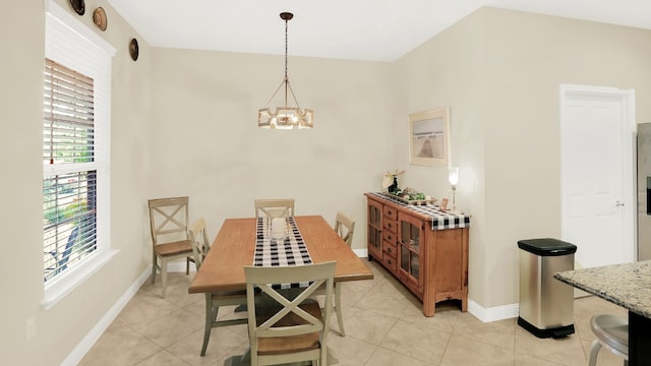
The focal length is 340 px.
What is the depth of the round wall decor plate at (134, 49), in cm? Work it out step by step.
Edge pixels: (133, 37), (133, 61)
Actual span ≈ 23.4 cm
Apparent span = 61 - 37 = 24 px
Distance = focal length · actual span / apparent span = 340 · 23.4 / 24 = 331.5 cm
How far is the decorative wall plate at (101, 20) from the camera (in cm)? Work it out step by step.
Edge pixels: (97, 7), (103, 31)
Actual span ≈ 19.5 cm
Apparent span = √((103 - 97)² + (31 - 7)²) = 25 px
Distance = focal length · actual span / apparent span = 340 · 19.5 / 25 = 265.2 cm
